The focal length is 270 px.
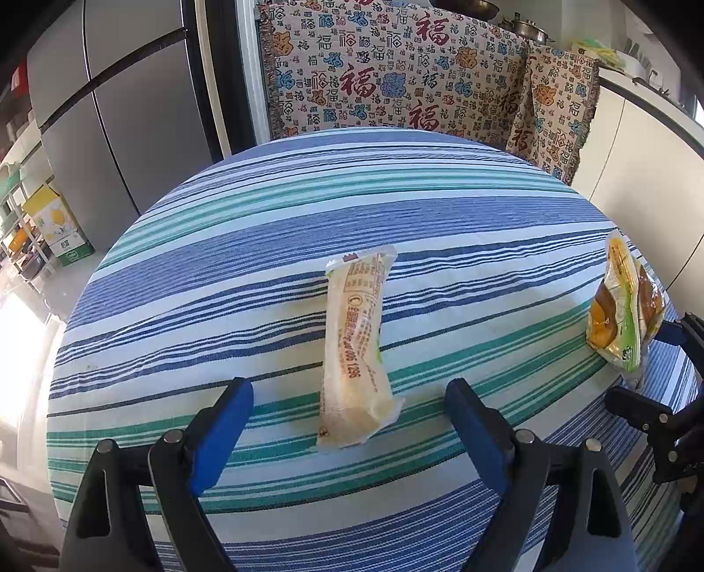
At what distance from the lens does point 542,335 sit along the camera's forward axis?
12.4 cm

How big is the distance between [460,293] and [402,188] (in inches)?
4.72

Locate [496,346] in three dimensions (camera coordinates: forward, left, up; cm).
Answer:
(12.2, -7.7, -2.2)

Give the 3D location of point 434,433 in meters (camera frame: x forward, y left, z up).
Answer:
(0.098, -0.037, -0.054)

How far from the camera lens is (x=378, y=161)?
0.827 ft

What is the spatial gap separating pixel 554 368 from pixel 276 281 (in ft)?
0.536

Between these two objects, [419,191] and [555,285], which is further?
[419,191]

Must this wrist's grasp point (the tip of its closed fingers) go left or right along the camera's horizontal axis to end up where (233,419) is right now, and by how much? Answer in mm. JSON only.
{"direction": "left", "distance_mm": 42}

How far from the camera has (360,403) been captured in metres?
0.087

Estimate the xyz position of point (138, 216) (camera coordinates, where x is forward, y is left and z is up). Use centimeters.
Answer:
(81.4, 85.7, 35.9)

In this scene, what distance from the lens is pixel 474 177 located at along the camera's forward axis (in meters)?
0.241

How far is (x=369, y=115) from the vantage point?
751 mm

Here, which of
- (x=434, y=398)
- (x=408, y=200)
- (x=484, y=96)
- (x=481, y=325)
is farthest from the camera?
(x=484, y=96)

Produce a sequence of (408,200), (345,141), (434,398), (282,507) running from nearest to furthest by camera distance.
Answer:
1. (282,507)
2. (434,398)
3. (408,200)
4. (345,141)

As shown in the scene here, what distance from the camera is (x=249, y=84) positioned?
1.852ft

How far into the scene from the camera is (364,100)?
70.3 cm

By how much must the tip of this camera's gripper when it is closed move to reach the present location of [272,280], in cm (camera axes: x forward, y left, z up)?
(1.8, 4.2, 4.8)

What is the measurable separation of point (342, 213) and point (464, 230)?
92mm

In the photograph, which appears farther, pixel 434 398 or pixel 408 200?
pixel 408 200

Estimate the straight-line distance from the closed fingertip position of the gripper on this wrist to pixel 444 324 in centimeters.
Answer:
5.6

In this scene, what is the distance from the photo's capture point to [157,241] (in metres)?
0.178

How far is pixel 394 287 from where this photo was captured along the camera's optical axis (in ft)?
0.475

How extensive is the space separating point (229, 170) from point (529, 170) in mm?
394

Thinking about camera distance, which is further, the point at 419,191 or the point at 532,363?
the point at 419,191

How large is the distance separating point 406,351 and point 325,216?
11.6 cm

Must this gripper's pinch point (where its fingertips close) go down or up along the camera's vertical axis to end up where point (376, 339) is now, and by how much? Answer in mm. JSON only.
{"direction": "up", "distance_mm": 20}

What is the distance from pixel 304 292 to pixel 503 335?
110mm
